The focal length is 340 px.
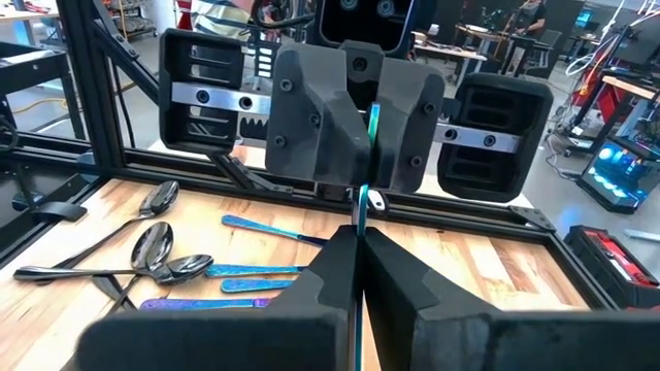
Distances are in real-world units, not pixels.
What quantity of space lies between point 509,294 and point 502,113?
372mm

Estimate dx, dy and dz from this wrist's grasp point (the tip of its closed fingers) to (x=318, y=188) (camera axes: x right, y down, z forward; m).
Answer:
(-0.027, -0.011, 0.441)

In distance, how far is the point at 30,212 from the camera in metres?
0.444

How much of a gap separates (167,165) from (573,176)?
3725 millimetres

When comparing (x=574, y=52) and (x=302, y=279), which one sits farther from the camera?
(x=574, y=52)

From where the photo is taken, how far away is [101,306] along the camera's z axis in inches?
13.65

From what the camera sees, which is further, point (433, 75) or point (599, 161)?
point (599, 161)

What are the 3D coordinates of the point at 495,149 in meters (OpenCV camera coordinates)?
(0.084, -0.017, 0.168)

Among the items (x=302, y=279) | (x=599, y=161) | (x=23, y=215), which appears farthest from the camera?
(x=599, y=161)

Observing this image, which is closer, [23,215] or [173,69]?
[173,69]

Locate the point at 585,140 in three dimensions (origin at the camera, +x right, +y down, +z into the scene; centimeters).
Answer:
(283.5, -47.5, 367.6)

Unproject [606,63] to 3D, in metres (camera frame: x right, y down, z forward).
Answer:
(2.786, -1.204, 3.332)

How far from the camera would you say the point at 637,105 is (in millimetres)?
3042

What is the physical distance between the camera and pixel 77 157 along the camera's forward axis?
537mm

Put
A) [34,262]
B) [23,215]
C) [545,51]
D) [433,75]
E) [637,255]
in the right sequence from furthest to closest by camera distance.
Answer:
[545,51]
[637,255]
[23,215]
[34,262]
[433,75]

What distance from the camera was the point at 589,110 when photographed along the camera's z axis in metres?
3.675

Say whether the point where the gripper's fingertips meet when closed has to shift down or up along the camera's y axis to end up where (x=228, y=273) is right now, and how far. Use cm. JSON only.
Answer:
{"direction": "down", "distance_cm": 9.0}

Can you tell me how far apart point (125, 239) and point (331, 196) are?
0.295 metres

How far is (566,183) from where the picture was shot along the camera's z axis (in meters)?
3.118

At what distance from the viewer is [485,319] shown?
3.9 centimetres

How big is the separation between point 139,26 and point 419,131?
5924 millimetres

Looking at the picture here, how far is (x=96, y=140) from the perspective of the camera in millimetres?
503

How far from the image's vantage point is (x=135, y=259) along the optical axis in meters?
0.390

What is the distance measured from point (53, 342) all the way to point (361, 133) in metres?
0.374

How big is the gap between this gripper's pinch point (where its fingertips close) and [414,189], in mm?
61

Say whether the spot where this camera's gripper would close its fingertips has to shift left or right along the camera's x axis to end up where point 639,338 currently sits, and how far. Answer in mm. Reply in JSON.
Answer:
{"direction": "right", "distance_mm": 22}

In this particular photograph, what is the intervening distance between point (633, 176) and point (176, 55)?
11.967 feet
